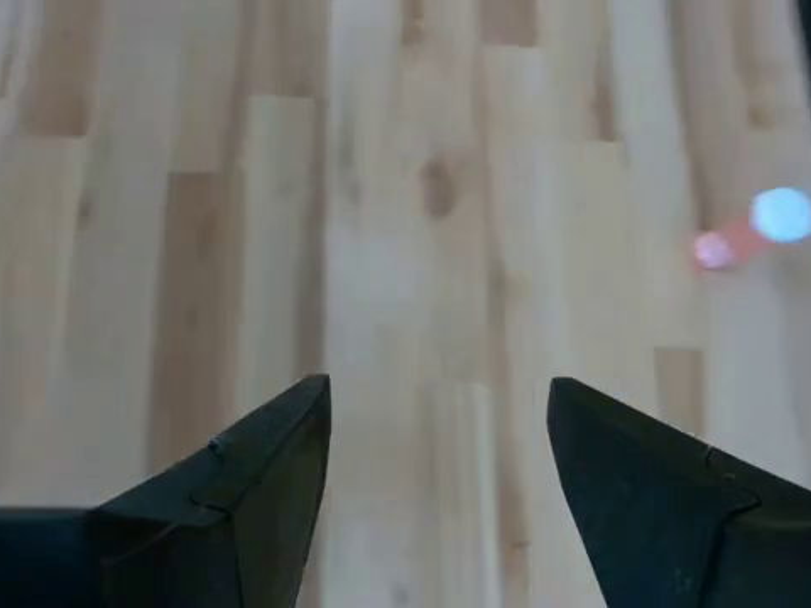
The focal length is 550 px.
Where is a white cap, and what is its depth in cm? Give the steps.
Pixel: (786, 220)
Opposite edges: (784, 188), (784, 242)
Size in pixels = 242 - 188 = 54 px
True size ~ 2.7 cm
Distance from the camera = focal length * true size / size in pixels = 550 * 2.7 / 54 = 27.5 cm
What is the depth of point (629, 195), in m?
0.328
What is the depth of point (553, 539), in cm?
28.3
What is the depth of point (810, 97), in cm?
35.7
